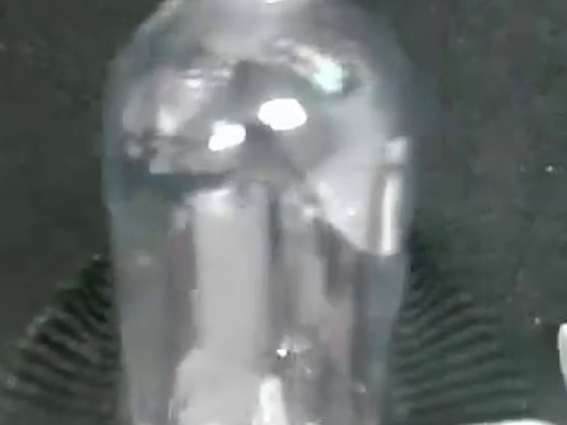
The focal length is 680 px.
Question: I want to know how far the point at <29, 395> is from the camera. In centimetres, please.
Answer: 9.0 cm

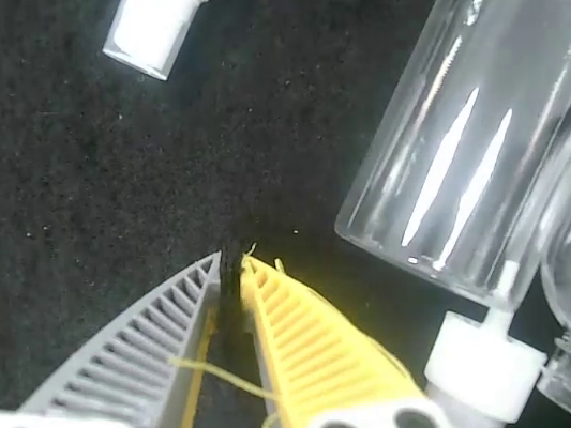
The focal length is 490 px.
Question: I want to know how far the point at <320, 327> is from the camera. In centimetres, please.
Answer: 10.1 cm

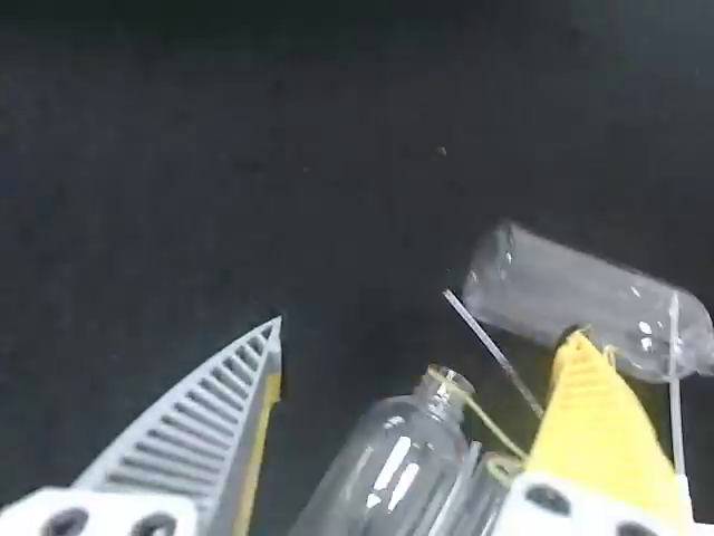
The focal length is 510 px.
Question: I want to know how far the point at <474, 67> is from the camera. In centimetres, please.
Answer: 27.3 cm

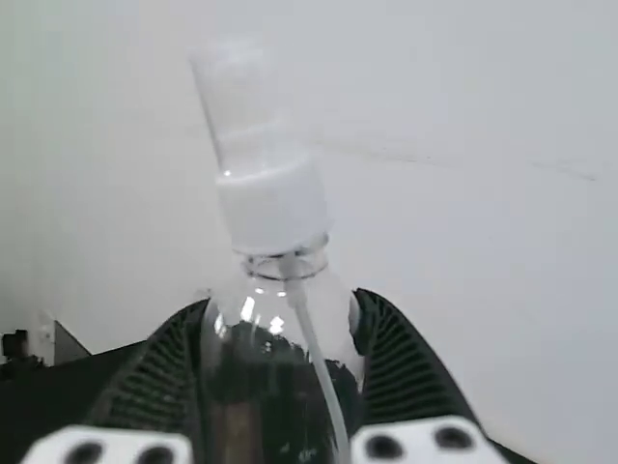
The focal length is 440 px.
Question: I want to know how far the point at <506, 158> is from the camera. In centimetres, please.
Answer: 34.4 cm

